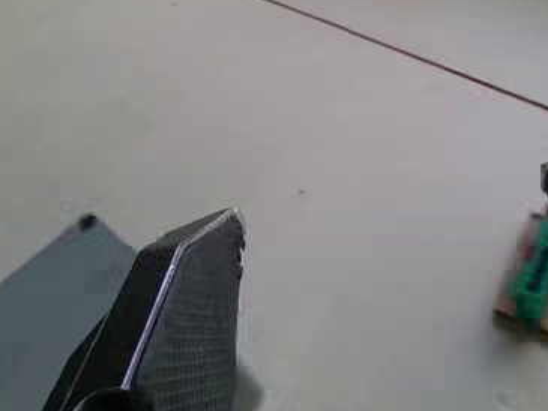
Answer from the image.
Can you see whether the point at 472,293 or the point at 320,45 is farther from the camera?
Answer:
The point at 320,45
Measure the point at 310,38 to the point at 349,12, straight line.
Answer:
2.9 cm
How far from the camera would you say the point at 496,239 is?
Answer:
20.2 cm
